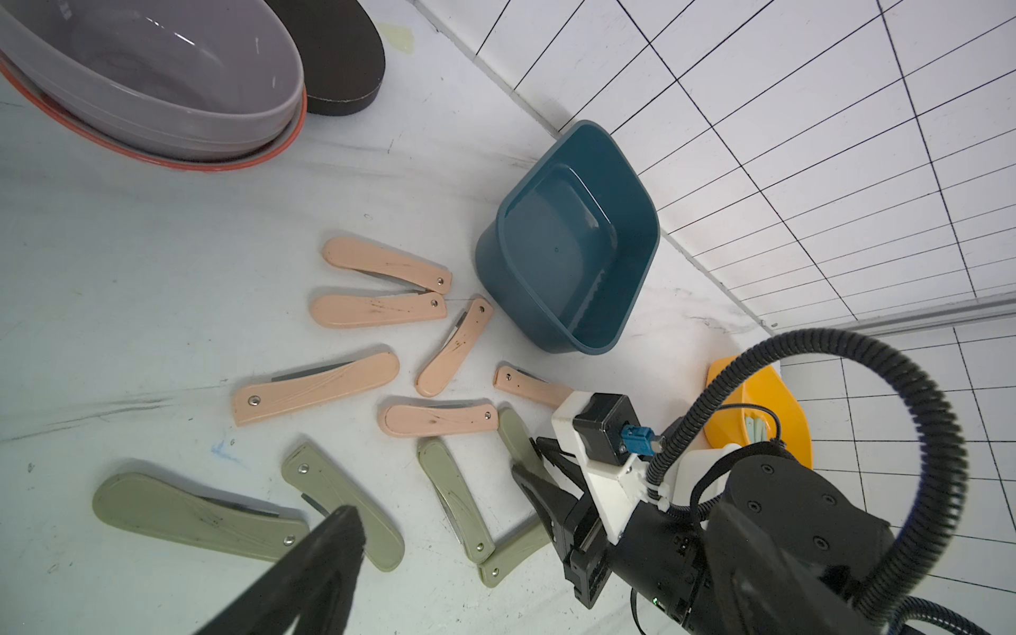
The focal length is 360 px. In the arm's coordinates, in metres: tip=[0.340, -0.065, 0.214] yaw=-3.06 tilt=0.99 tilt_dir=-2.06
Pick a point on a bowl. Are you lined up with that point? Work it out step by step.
Bowl: at (566, 247)
Where the gripper would land if it went straight down: (343, 475)
Gap right in the image ≈ 0.210 m
Gap up in the image ≈ 0.224 m
Image right, in the arm's axes = (cos(yaw), sin(yaw)) = (cos(-3.06), sin(-3.06)) = (-0.997, -0.082)
Image up, in the arm's axes = (-sin(yaw), cos(yaw)) = (0.082, -0.997)
Move = gap right * image right + gap up * image up = 0.210 * (-0.997, -0.082) + 0.224 * (0.082, -0.997) = (-0.191, -0.241) m
Goal = tip + move = (0.340, -0.065) + (-0.191, -0.241) = (0.149, -0.306) m
Length of the move = sqrt((-0.191)^2 + (-0.241)^2) = 0.308 m
Lined up (within 0.02 m)? 0.308 >= 0.02, so no
